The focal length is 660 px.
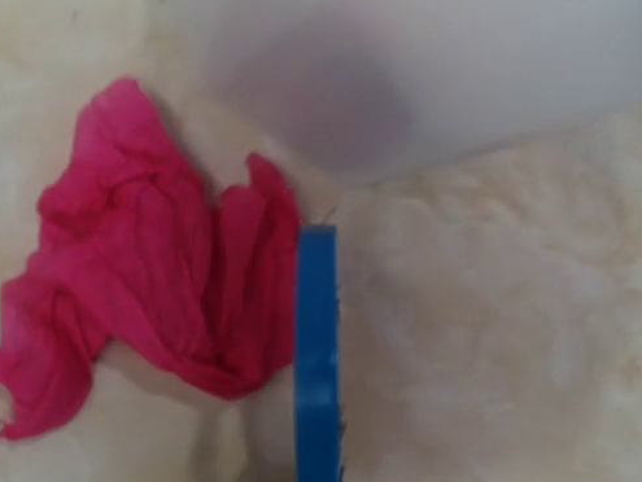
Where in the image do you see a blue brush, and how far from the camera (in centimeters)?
[315, 397], 11.4 centimeters

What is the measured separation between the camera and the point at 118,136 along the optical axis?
0.595ft

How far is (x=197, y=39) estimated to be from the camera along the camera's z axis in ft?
0.688

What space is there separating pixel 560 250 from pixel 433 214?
0.075m

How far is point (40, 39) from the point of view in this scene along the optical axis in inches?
7.76

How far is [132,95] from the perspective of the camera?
0.613 feet

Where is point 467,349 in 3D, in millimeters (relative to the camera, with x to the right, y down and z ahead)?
(56, 41, 249)

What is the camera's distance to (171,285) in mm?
178

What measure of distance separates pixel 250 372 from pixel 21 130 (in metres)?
0.100

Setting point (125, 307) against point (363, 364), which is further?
point (363, 364)

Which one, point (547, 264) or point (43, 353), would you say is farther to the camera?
point (547, 264)

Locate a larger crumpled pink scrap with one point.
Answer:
[144,267]

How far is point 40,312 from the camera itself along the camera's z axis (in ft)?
0.541

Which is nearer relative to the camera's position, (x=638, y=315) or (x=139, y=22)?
(x=139, y=22)

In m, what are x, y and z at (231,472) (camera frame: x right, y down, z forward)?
(-0.027, 0.069, 0.191)

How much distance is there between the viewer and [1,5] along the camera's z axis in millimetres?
193

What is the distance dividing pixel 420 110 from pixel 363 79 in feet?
0.059

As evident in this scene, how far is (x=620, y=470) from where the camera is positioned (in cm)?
27.8

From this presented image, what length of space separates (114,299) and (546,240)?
0.197 m
